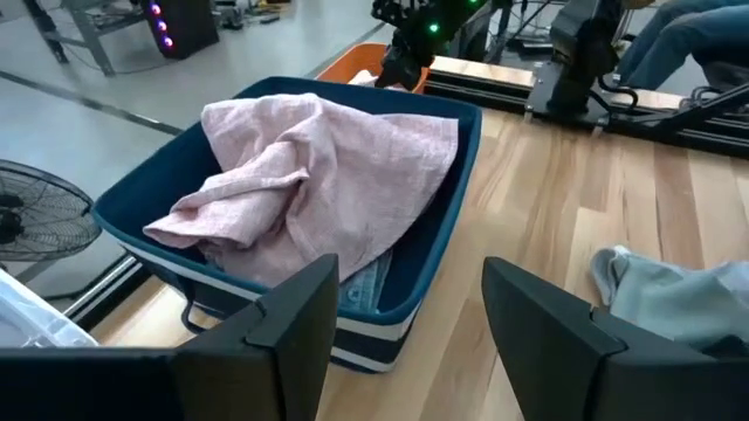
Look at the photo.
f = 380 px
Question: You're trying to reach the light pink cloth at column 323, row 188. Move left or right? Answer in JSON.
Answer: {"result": "left"}

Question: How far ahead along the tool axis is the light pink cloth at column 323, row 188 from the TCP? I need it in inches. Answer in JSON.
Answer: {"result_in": 8.8}

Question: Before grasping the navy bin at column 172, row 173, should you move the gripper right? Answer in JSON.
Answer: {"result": false}

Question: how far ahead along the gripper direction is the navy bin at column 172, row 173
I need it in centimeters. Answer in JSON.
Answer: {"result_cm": 25.9}

